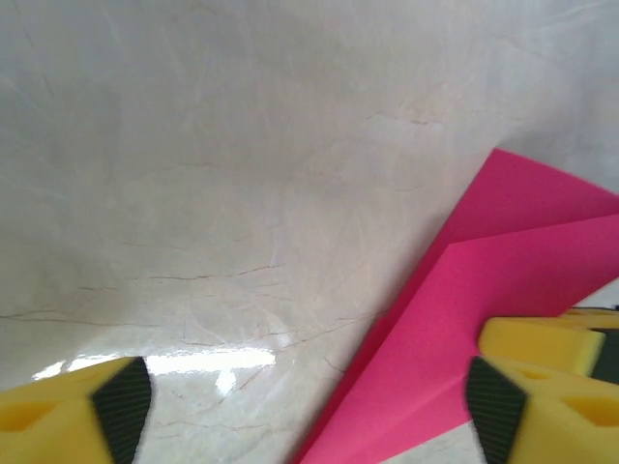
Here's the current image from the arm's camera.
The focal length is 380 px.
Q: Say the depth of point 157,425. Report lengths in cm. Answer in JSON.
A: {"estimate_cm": 12.2}
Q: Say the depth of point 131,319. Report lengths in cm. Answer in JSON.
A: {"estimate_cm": 11.0}
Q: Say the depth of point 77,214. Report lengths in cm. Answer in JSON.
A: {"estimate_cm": 9.7}
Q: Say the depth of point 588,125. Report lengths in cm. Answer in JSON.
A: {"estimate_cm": 22.4}
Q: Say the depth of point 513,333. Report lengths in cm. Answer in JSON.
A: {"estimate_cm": 14.9}
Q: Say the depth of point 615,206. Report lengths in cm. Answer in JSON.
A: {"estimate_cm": 16.9}
